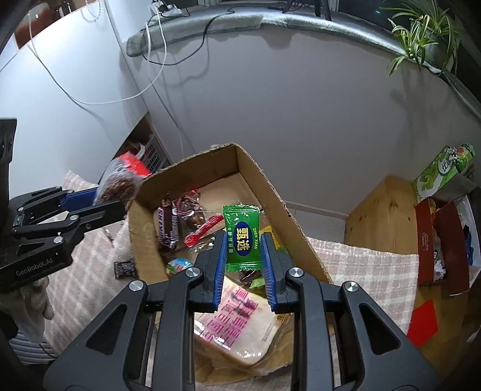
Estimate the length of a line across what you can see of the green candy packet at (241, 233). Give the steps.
Real size ≈ 4.3 cm
Edge pixels: (240, 205), (244, 269)
Size in pixels = √((244 − 240)² + (269 − 205)²) = 64 px
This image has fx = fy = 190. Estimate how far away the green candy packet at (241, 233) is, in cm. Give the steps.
Depth = focal length × real size ÷ size in pixels = 190 × 4.3 ÷ 64 = 12.8 cm
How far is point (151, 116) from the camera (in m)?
0.650
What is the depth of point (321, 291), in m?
0.061
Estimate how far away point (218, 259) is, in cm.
8.6
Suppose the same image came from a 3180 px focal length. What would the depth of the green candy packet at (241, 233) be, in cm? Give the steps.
Depth = focal length × real size ÷ size in pixels = 3180 × 4.3 ÷ 64 = 213.7 cm
